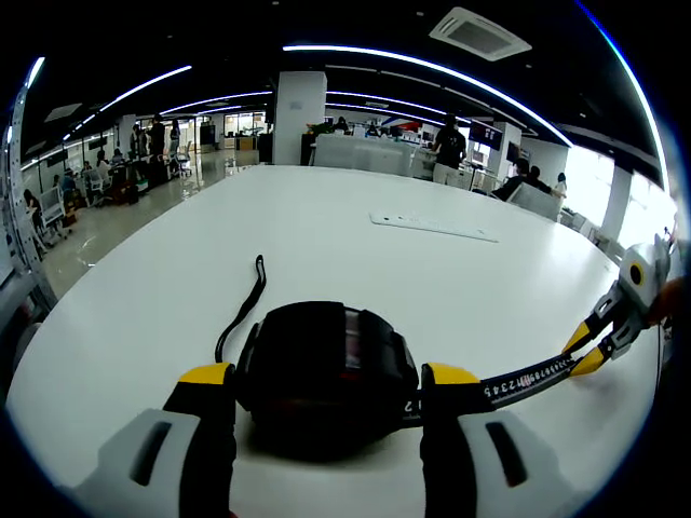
<question>Where along the depth axis is the case at (325, 368), counting from the camera? Give it in cm. No need to be exact.</question>
<answer>Around 7 centimetres.</answer>
<question>am i right that the spot at pixel (224, 369) is further from camera than the spot at pixel (434, 308)</question>
<answer>No.</answer>
<question>Next: the spot at pixel (470, 97) or the spot at pixel (313, 294), which is closer to the camera?</question>
<answer>Looks like the spot at pixel (313, 294).</answer>
